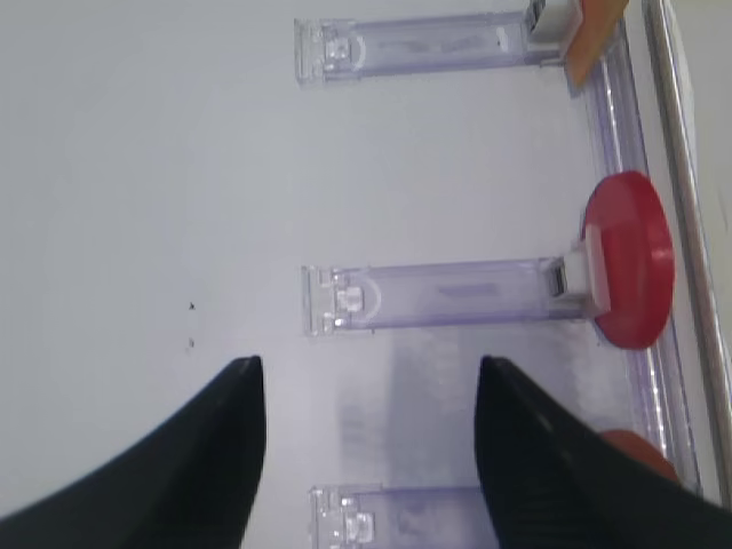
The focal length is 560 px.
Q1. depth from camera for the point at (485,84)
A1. approx. 12.8 in

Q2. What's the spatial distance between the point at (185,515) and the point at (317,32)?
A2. approx. 12.2 in

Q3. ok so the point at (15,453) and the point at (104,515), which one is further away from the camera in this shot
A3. the point at (15,453)

